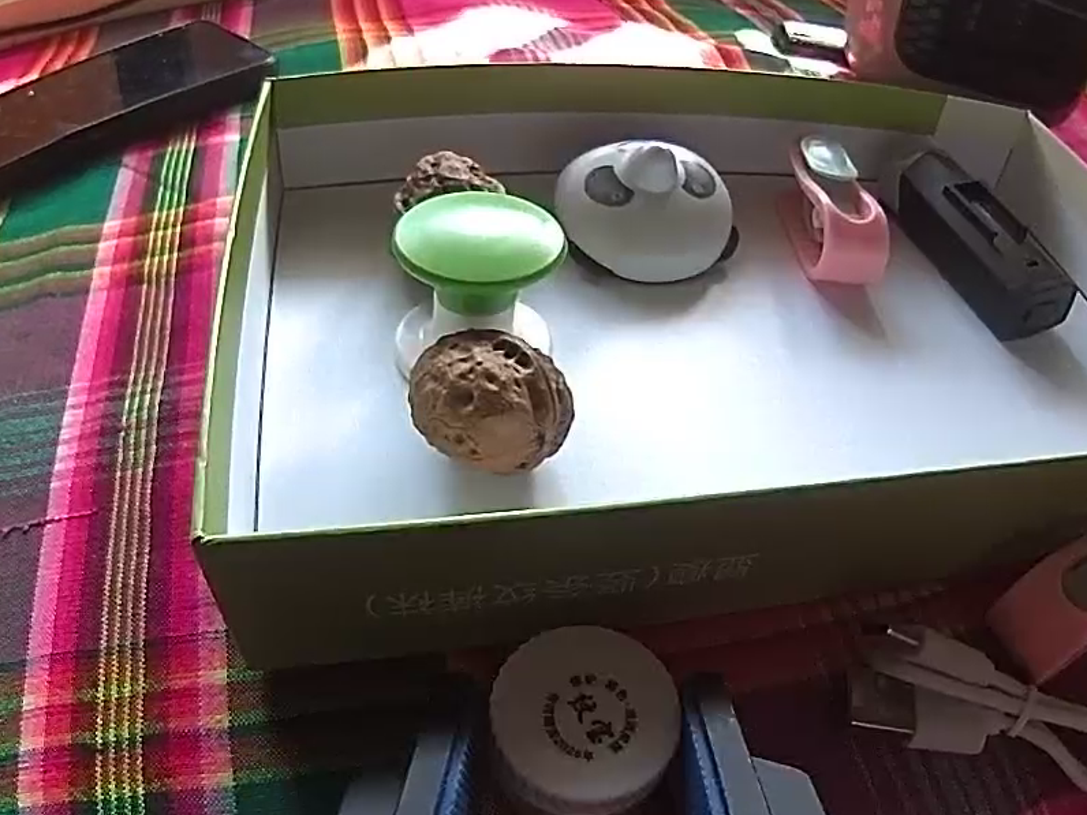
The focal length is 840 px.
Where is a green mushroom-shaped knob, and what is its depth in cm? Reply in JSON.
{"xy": [478, 254], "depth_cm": 15.0}
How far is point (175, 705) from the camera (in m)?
0.123
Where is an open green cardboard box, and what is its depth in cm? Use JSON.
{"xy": [714, 561], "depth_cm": 12.6}
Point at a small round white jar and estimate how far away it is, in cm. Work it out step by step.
Location: (585, 752)
Edge pixels: (493, 743), (679, 707)
Apparent span = √((679 - 493)² + (743 - 707)²) = 189 px
Real span ≈ 2.6 cm
Distance from the camera = focal length · real span / apparent span = 840 · 2.6 / 189 = 11.6 cm
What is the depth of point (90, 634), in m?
0.128
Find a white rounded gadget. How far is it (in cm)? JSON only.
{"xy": [646, 213], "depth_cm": 19.4}
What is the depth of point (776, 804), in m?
0.089
